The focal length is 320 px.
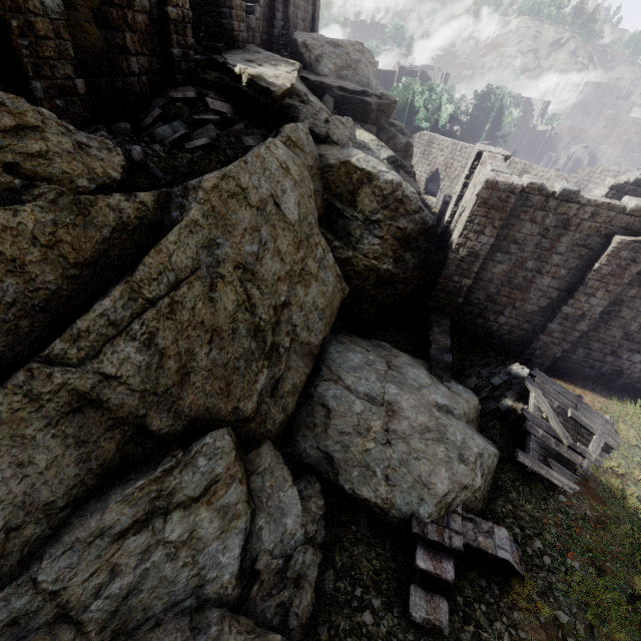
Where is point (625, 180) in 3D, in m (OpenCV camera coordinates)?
(17.01, -7.79, 17.88)

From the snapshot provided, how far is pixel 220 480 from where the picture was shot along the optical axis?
6.44 metres

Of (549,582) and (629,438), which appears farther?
(629,438)

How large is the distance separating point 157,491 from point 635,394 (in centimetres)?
2002

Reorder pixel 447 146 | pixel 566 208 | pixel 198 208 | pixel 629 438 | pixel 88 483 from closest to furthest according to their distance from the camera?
pixel 88 483 < pixel 198 208 < pixel 566 208 < pixel 629 438 < pixel 447 146

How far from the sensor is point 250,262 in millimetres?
7961

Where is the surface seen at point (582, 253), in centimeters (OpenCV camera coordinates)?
(1000, -254, 1223)

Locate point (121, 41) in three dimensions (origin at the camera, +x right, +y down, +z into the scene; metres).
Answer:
(-5.37, -7.53, 8.66)

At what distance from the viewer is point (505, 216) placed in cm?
1197

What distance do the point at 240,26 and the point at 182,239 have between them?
1301 cm

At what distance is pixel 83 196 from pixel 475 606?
39.1 feet

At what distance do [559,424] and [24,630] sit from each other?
14324 millimetres

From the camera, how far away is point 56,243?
5316mm

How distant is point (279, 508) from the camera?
24.1 ft

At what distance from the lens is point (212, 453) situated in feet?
21.0

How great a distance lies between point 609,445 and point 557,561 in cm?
596

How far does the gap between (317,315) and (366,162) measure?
21.1ft

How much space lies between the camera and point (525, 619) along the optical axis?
7453mm

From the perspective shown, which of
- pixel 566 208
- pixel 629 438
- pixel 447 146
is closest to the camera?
pixel 566 208

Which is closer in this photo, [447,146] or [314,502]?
[314,502]

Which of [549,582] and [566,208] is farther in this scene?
[566,208]

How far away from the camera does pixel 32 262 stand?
5.04 metres

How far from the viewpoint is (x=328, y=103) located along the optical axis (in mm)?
17156
